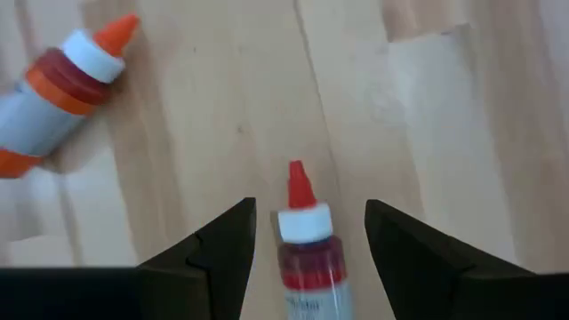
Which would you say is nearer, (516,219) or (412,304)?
(412,304)

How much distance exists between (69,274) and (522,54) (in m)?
0.210

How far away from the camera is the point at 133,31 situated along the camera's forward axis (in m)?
0.168

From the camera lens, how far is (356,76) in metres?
0.165

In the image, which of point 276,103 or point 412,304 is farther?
point 276,103

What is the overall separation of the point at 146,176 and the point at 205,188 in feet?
0.130

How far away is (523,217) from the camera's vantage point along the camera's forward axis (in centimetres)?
15.8

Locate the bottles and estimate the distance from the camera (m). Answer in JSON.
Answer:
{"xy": [306, 244], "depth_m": 0.142}

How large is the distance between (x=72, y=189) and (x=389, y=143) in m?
0.203

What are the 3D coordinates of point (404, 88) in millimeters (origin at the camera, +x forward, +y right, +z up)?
(163, 68, 41)

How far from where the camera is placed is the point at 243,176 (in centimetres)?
17.5

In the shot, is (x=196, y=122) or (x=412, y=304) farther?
(x=196, y=122)

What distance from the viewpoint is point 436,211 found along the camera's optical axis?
16.3 centimetres

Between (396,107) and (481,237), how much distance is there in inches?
3.45

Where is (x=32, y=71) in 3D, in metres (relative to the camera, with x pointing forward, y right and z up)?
(0.152, -0.134, 0.048)

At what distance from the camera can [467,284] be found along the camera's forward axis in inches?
2.11

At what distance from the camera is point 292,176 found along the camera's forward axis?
0.162 metres

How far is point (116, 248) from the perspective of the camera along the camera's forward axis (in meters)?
0.185
